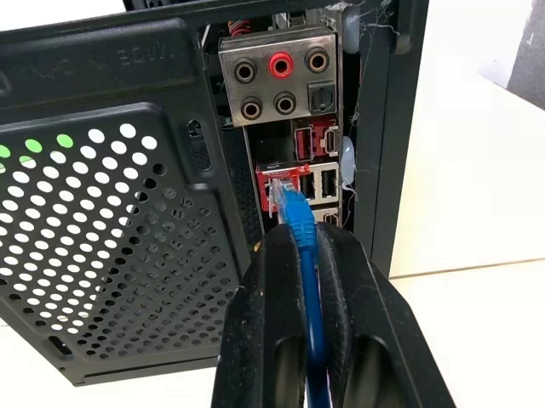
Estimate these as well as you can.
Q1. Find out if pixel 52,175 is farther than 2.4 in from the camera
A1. Yes.

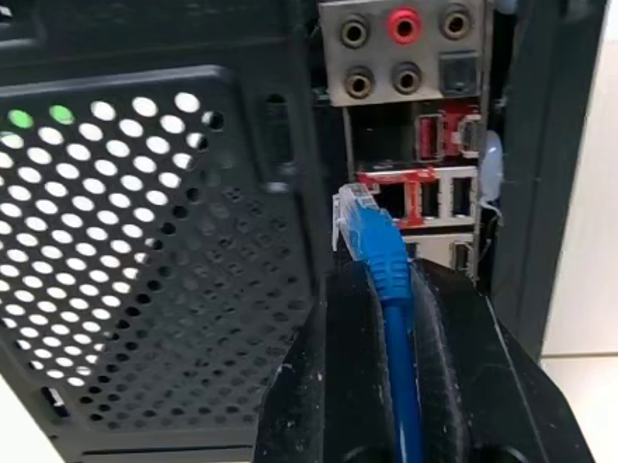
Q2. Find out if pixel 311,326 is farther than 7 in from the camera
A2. No.

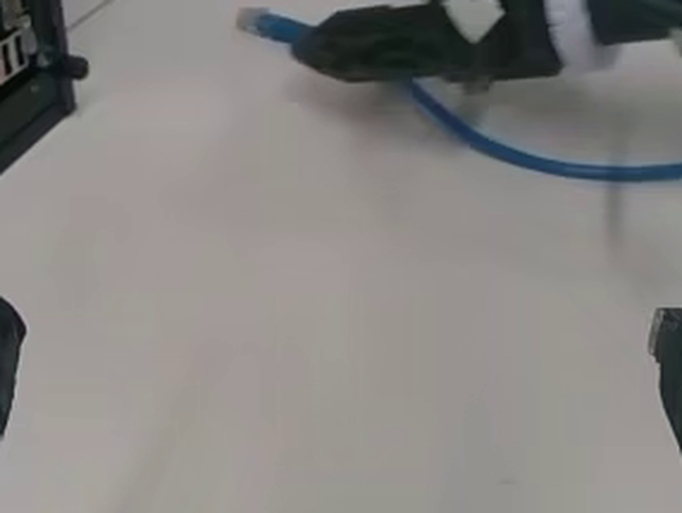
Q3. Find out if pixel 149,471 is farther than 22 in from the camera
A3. No.

